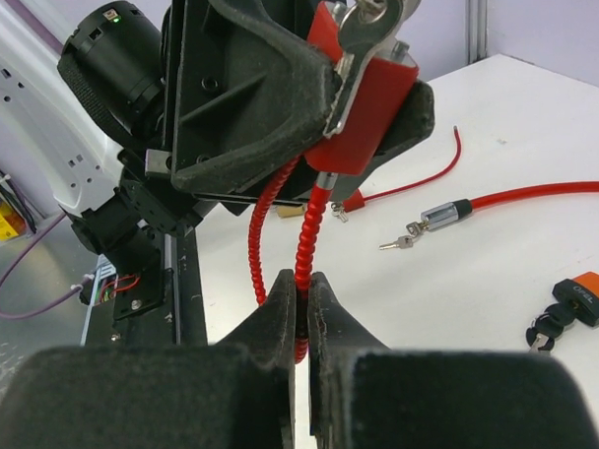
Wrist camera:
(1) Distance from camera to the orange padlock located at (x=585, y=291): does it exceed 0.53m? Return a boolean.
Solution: False
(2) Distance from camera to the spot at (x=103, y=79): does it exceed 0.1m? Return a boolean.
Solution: True
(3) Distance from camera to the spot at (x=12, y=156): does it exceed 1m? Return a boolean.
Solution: False
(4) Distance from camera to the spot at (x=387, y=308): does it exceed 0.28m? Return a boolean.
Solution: True
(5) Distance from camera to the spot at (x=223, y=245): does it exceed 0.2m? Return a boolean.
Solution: True
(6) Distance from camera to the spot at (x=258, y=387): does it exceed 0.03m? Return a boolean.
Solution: True
